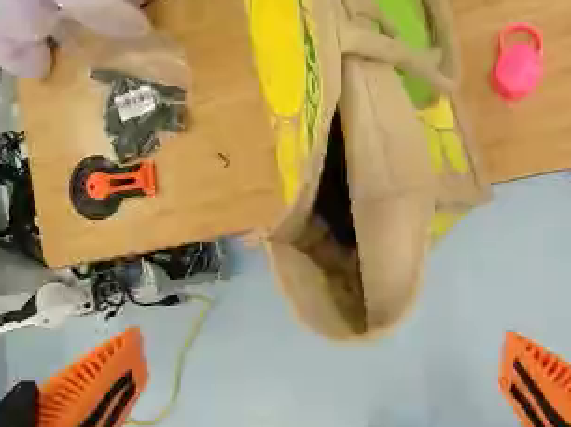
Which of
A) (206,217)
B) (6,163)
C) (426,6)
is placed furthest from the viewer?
(6,163)

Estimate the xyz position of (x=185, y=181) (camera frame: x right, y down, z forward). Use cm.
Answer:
(-13.5, -4.1, 62.5)

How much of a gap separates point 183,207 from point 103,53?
0.814ft

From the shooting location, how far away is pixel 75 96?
689mm

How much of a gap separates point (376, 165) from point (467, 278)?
0.992 metres

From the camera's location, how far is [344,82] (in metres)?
0.279

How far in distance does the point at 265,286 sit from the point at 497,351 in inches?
26.31

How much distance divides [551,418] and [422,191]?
0.154m

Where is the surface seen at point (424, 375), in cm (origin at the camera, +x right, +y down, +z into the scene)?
(38.1, 44.7, 116.6)

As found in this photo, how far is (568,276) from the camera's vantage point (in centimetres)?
107.2

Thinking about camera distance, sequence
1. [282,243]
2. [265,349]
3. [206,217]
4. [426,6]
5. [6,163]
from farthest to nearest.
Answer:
[265,349] > [6,163] > [206,217] > [426,6] > [282,243]

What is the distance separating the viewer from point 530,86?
1.536 feet

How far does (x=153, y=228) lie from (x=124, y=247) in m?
0.057

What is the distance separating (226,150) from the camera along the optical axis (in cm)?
60.6

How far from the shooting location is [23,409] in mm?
126

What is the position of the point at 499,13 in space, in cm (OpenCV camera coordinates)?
(24.3, -22.6, 50.3)

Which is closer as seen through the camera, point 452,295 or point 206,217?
point 206,217

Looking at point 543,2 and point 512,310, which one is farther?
point 512,310

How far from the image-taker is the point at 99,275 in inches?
40.73

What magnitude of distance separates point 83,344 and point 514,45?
1568 mm

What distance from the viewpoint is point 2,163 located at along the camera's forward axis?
1010 millimetres

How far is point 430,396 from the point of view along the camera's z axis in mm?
1158

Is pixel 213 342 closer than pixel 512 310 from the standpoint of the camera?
No
